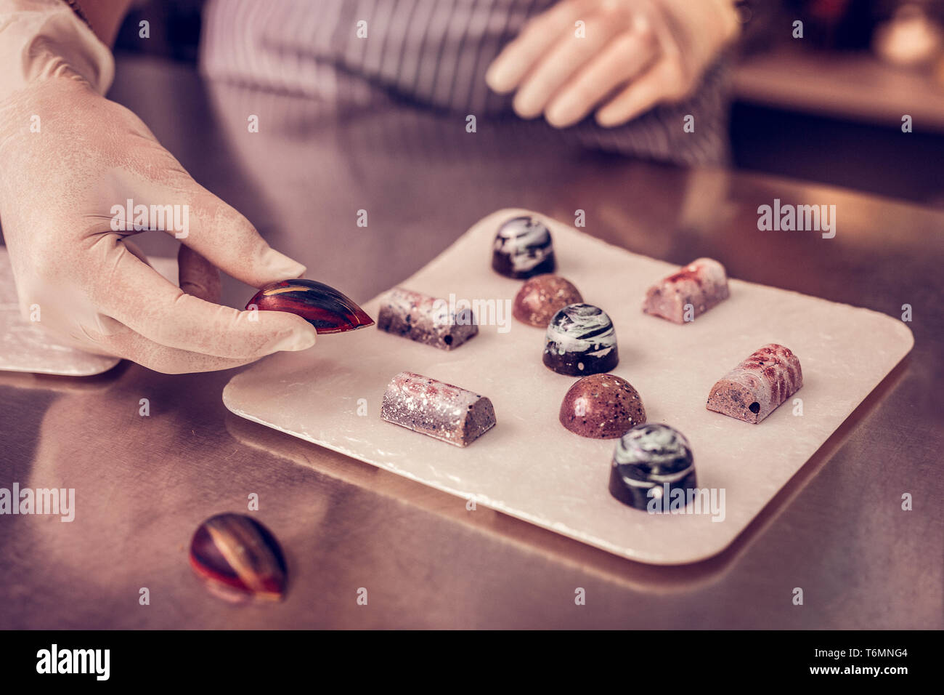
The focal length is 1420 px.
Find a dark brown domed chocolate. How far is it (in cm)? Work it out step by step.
Location: (601, 408)
Endpoints: (560, 408), (642, 406)
Size in pixels = sqrt((642 - 560)^2 + (408 - 406)^2) = 82 px
Actual size: about 2.7 cm
Distance from the camera = focal length * actual size / size in pixels = 1420 * 2.7 / 82 = 46.8 cm
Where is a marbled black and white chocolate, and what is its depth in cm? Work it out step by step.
Location: (650, 464)
Endpoints: (610, 492), (688, 440)
Size in pixels = sqrt((688 - 610)^2 + (492 - 440)^2) = 94 px
Actual size: about 2.8 cm
Distance from the camera = focal length * actual size / size in pixels = 1420 * 2.8 / 94 = 42.3 cm
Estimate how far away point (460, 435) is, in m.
0.460
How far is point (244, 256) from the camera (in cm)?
49.7
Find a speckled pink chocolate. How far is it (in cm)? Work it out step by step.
Location: (437, 408)
Endpoints: (383, 393), (494, 424)
Size in pixels = sqrt((494 - 383)^2 + (424 - 393)^2) = 115 px
Actual size: about 3.8 cm
Distance from the camera = focal length * actual size / size in pixels = 1420 * 3.8 / 115 = 46.9 cm
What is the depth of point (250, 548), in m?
0.412
